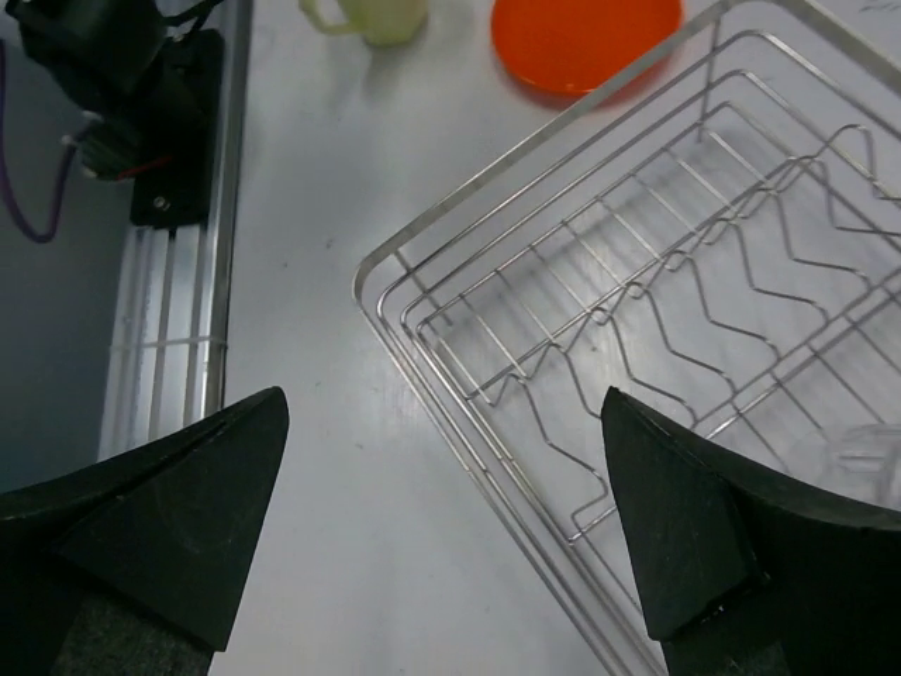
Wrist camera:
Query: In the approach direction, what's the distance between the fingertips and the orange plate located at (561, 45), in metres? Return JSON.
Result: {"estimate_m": 0.393}
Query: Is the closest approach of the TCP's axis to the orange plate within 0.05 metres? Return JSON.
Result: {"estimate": false}
